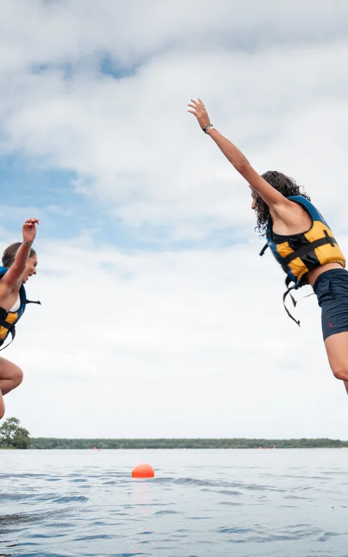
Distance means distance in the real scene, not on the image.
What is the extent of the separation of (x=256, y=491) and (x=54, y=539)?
16.1 feet

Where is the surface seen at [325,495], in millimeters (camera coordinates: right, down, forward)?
(2372, 3401, 8490)

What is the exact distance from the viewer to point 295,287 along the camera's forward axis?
609 cm

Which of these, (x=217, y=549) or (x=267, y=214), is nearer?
(x=217, y=549)

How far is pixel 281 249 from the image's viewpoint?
19.2 feet

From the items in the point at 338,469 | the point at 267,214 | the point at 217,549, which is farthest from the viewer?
the point at 338,469

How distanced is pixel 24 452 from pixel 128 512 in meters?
38.2

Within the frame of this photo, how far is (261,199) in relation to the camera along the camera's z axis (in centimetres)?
614

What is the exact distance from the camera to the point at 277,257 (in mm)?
5968

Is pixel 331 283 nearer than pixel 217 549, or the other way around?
pixel 217 549

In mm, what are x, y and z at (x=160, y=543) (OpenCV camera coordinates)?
(-111, 2242, 4629)

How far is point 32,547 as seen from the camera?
451cm

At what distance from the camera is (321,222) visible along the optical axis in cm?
581

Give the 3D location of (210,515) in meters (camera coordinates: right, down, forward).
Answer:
(0.42, 2.71, 6.24)

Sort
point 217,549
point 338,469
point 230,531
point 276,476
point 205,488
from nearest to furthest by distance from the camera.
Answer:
point 217,549 → point 230,531 → point 205,488 → point 276,476 → point 338,469

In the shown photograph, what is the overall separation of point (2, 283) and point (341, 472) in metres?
11.4

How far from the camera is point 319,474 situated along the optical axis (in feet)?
45.0

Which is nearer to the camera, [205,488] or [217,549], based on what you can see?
[217,549]

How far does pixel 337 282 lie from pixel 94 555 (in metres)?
3.35

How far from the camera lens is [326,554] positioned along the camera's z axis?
4.18 m

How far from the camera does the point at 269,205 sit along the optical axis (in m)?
5.82

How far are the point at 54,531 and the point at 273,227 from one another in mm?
3782

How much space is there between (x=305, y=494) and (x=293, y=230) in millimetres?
4807
